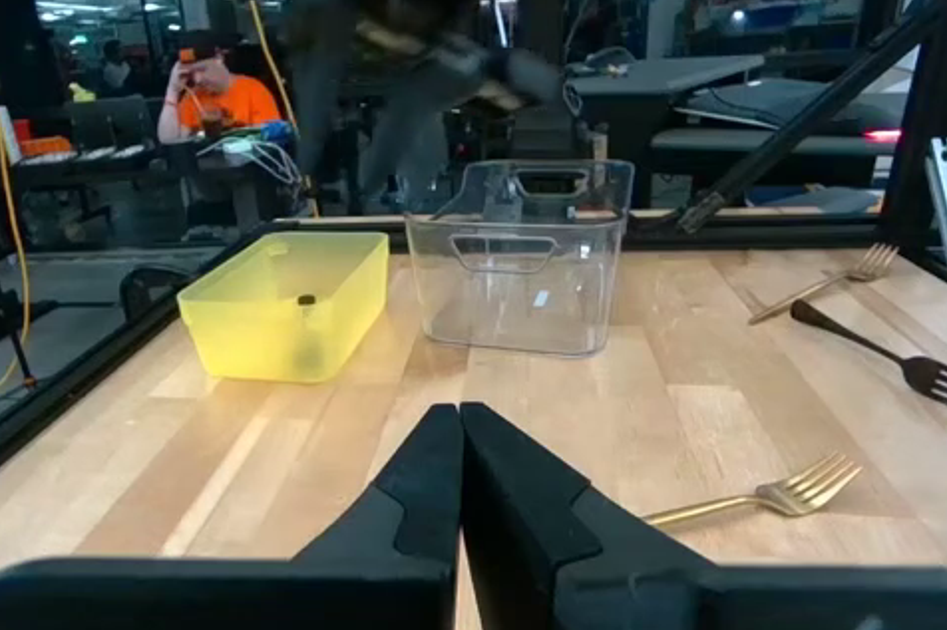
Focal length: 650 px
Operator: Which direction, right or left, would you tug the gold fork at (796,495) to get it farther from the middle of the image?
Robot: right
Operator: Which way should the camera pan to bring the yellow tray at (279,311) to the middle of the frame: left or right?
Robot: left
